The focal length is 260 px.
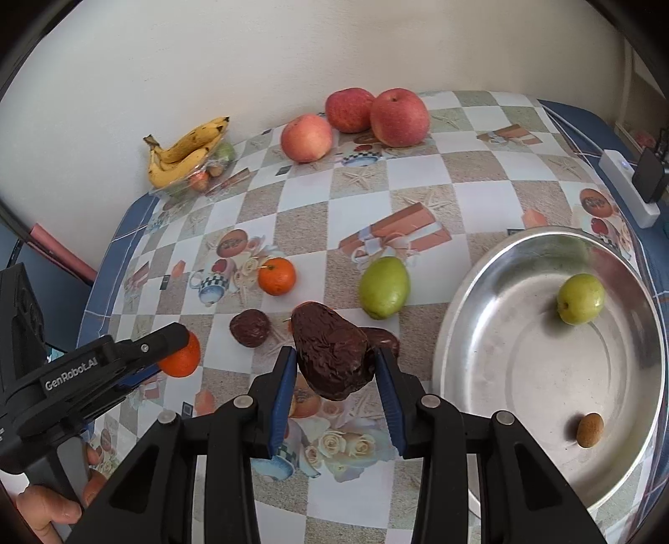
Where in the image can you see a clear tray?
[197, 176]

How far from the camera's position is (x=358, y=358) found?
0.346 ft

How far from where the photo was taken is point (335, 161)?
11.77 inches

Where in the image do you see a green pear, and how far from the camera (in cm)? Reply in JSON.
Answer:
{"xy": [385, 287], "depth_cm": 17.4}

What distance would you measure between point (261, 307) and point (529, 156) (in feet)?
1.14

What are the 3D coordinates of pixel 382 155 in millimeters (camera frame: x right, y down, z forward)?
(59, -158, 276)

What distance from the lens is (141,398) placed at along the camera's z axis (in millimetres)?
248

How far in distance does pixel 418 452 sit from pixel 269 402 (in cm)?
5.1

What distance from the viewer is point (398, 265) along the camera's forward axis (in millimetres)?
184

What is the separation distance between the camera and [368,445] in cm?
15.9

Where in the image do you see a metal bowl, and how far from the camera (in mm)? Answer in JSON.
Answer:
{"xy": [481, 301], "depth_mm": 163}

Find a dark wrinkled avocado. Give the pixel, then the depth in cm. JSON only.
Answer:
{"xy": [330, 350], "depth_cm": 10.8}

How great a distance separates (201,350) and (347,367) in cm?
20.7

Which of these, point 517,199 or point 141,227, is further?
point 141,227

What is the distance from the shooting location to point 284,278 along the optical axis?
221 mm

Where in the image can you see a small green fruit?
(580,299)

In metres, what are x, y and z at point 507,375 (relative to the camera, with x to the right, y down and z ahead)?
(0.125, 0.063, 0.146)

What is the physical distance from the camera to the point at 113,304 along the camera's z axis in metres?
0.37

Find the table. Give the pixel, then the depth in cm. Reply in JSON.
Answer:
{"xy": [418, 176], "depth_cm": 23.8}

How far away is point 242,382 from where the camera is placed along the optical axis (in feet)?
0.70

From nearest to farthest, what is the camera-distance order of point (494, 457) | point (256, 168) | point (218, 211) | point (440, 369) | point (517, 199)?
point (494, 457)
point (440, 369)
point (517, 199)
point (218, 211)
point (256, 168)

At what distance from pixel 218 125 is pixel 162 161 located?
0.18 m

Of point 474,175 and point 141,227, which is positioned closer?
point 474,175
